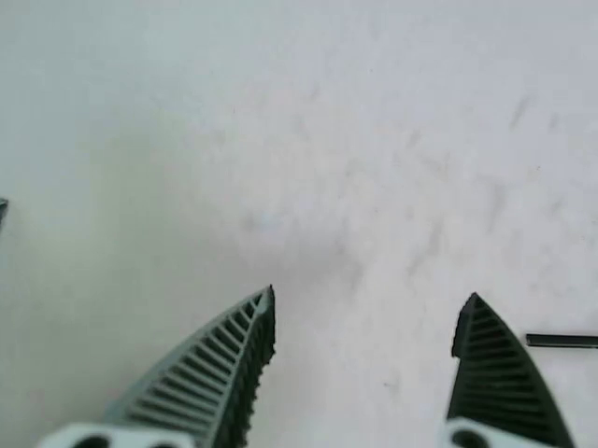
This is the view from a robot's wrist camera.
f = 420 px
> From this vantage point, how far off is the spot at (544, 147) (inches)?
Around 6.8 inches.
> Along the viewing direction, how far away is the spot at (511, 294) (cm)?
Around 16.0 centimetres.
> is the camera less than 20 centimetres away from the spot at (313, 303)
Yep.
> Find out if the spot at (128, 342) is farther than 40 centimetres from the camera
Nope.
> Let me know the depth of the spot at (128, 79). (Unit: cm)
Around 19.1 centimetres.
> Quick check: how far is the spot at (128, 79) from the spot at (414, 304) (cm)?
Around 15.5 centimetres.
